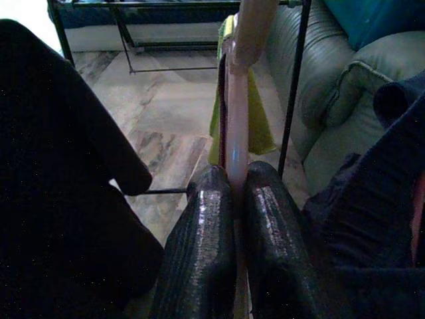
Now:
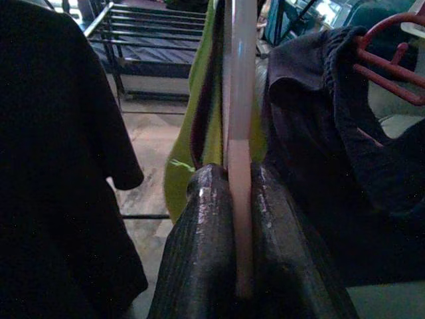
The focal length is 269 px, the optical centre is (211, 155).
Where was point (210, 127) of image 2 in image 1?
moved
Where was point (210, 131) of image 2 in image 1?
moved
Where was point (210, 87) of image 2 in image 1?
moved
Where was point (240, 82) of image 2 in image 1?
moved
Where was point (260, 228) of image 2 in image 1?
on the gripper
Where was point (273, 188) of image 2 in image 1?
on the gripper
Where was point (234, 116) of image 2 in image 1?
moved
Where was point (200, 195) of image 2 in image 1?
on the gripper
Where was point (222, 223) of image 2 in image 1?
on the gripper
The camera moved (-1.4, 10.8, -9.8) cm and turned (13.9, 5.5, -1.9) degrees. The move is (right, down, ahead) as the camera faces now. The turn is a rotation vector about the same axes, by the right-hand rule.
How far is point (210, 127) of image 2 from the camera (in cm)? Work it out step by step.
Same point in image 1: it moved, so can't triangulate
Depth ≈ 12.1 cm
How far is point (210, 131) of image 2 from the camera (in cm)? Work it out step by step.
Same point in image 1: it moved, so can't triangulate
Depth ≈ 12.0 cm
